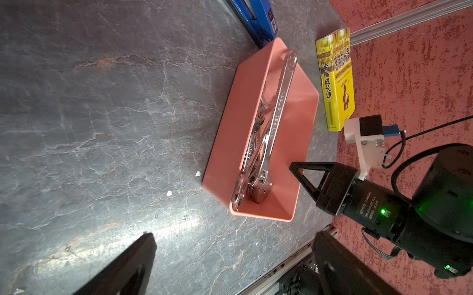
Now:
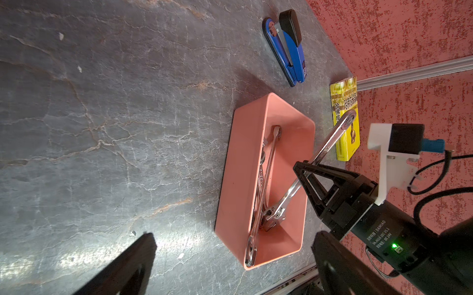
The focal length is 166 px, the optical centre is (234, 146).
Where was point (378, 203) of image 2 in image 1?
moved
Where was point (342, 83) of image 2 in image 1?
[330, 37]
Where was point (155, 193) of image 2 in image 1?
[49, 229]
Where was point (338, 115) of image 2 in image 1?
[327, 78]
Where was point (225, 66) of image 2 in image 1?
[144, 28]
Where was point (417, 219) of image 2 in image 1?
moved
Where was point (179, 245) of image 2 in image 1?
hidden
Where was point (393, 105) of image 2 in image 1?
[394, 58]
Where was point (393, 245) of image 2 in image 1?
moved
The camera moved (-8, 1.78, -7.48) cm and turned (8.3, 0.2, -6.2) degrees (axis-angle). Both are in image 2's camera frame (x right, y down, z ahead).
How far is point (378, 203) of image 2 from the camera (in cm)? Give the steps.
In image 1: it moved, so can't triangulate
Depth by eye ≈ 19.0 cm
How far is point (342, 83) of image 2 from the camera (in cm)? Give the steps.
In image 1: (330, 37)
Lens distortion: small, but non-square pixels can throw off triangulation
Depth by eye ≈ 57.0 cm
